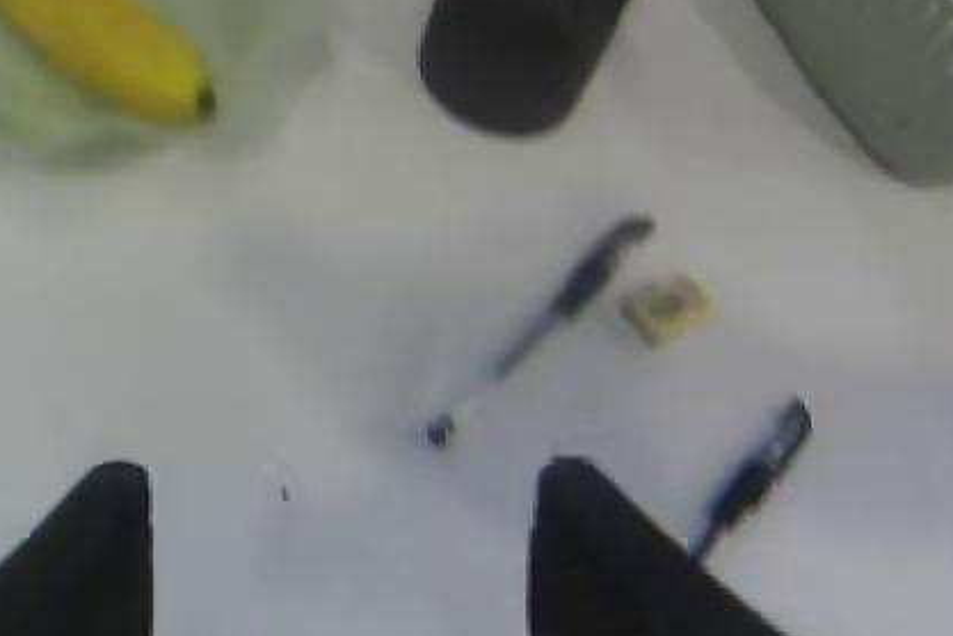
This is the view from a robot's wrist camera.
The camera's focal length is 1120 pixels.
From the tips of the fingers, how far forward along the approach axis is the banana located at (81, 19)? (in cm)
Close to 34.9 centimeters.
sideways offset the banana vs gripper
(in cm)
Probably 10.1 centimeters left.
